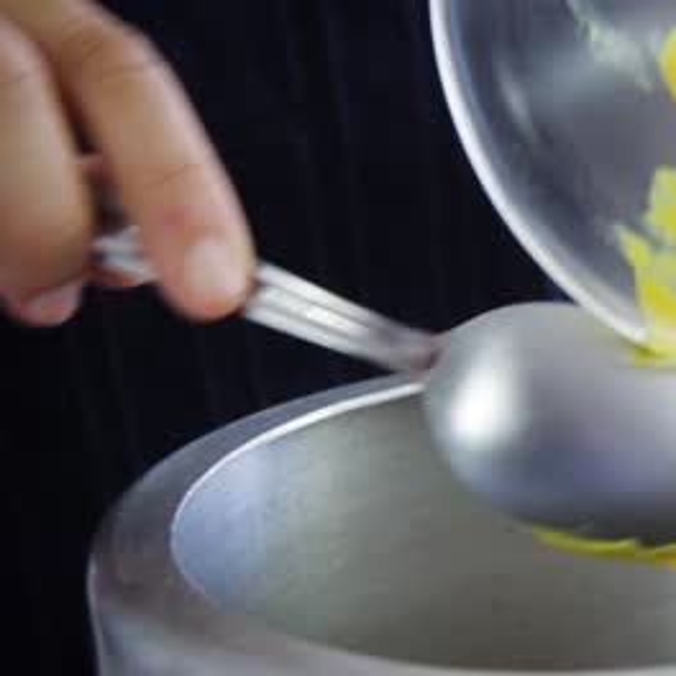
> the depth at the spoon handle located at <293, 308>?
Estimated at 20.2 inches.
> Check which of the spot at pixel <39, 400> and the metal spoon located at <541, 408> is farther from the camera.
That would be the spot at pixel <39, 400>.
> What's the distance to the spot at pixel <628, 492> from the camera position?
It's about 20.2 inches away.
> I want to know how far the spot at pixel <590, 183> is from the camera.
Looks like 19.8 inches.
